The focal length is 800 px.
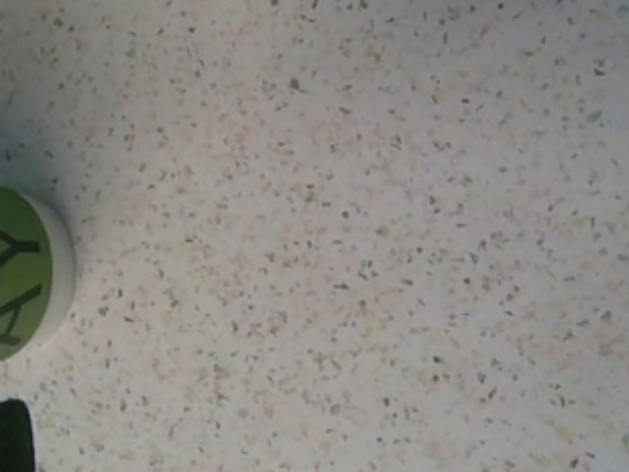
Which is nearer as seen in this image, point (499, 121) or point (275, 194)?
point (499, 121)

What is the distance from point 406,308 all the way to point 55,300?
0.133 m

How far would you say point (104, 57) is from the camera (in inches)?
11.96

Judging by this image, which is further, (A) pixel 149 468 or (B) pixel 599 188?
(A) pixel 149 468

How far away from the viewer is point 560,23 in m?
0.222

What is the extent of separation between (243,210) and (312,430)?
7.5 cm

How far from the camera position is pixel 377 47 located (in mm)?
250

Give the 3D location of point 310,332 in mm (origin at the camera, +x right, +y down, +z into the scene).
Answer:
(-1, 30, 261)

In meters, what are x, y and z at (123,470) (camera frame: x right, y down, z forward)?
(-0.066, 0.082, 0.297)

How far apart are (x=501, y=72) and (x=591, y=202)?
0.154 ft

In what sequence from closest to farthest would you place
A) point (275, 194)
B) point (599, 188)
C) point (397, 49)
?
point (599, 188)
point (397, 49)
point (275, 194)

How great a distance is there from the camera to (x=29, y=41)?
0.323 meters

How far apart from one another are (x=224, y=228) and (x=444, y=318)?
3.28 inches

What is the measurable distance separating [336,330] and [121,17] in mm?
144

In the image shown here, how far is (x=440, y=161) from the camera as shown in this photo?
0.240m

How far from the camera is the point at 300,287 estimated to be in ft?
0.863

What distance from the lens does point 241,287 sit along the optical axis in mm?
274

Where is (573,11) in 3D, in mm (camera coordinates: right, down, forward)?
(75, -65, 220)

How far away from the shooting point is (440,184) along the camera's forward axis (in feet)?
0.787

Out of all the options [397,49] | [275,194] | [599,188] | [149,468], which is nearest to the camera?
[599,188]

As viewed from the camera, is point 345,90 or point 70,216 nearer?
point 345,90

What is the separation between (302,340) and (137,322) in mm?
67

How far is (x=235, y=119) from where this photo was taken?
0.903 feet
